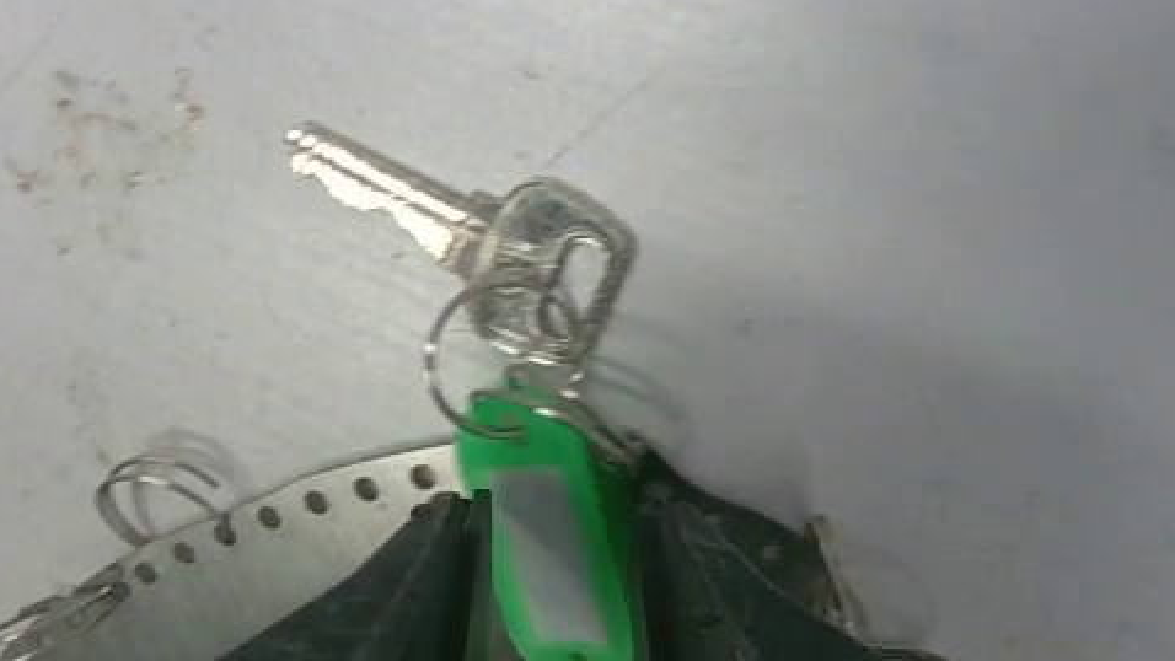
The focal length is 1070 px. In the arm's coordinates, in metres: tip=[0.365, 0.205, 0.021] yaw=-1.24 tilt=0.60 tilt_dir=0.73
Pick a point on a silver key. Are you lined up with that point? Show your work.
Silver key: pixel (468, 222)
Spot straight below the gripper: (573, 490)
Offset right in the picture ≈ -0.017 m
Offset up in the picture ≈ 0.037 m
Picture right, in the arm's axes = (cos(yaw), sin(yaw)) = (cos(-1.24), sin(-1.24)) = (0.325, -0.946)
Picture up, in the arm's axes = (-sin(yaw), cos(yaw)) = (0.946, 0.325)
Move = offset right · picture right + offset up · picture up = -0.017 · (0.325, -0.946) + 0.037 · (0.946, 0.325) = (0.029, 0.028) m
New position = tip + move = (0.365, 0.205) + (0.029, 0.028) = (0.394, 0.233) m
Distance to move = √(0.029² + 0.028²) = 0.040 m
Lined up (within 0.02 m)? 0.040 ≥ 0.02, so no
